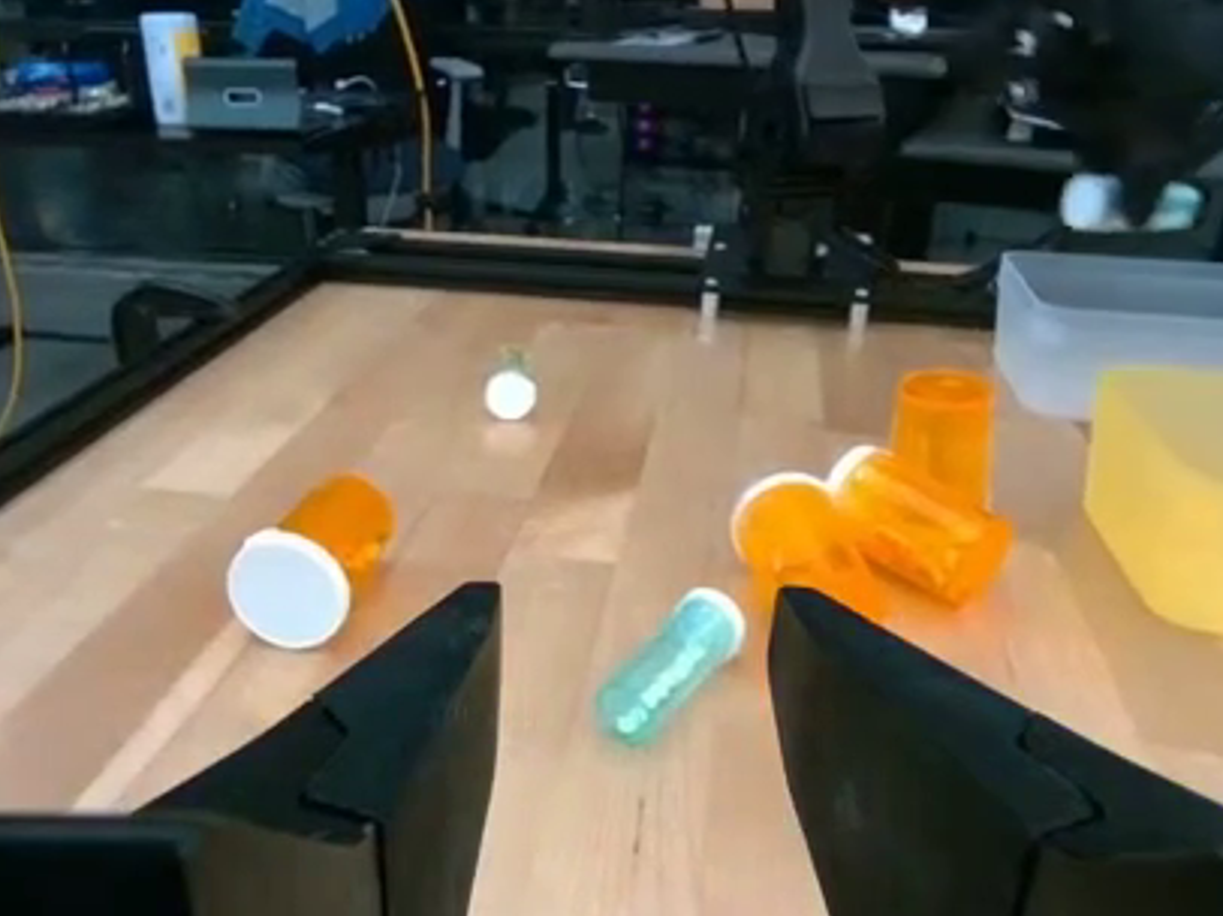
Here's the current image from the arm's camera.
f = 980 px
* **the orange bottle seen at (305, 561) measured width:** 3.8 centimeters.
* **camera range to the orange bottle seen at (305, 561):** 35.0 centimeters.
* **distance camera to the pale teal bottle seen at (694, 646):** 33.5 centimeters.
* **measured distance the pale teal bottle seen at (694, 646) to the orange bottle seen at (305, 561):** 14.0 centimeters.
